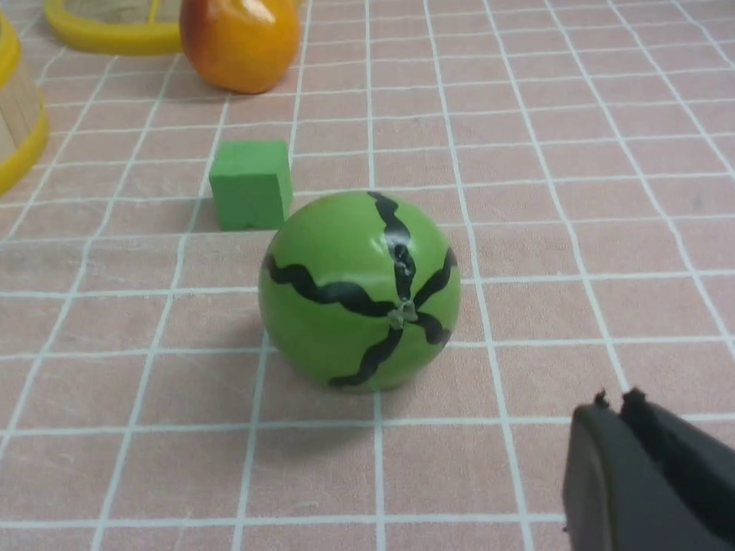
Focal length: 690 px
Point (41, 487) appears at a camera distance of 9.9 inches.
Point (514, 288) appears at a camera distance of 12.7 inches.
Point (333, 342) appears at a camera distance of 9.3 inches.
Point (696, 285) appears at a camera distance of 12.6 inches.
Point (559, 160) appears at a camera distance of 15.9 inches.
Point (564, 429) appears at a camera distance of 10.4 inches.
